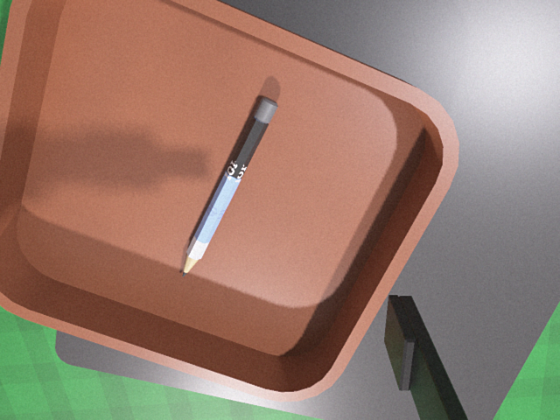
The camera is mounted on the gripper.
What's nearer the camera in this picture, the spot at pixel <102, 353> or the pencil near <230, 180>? That's the pencil near <230, 180>.
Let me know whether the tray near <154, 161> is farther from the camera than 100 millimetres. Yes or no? yes
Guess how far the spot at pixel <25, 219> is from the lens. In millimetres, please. Roughly 235 millimetres from the viewpoint.
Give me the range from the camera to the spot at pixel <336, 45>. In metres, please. I'd estimate 0.204 metres.
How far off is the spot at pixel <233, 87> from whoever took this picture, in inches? Roughly 8.2 inches from the viewpoint.
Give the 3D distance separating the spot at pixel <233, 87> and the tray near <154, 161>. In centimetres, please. I'd say 5.2 centimetres.
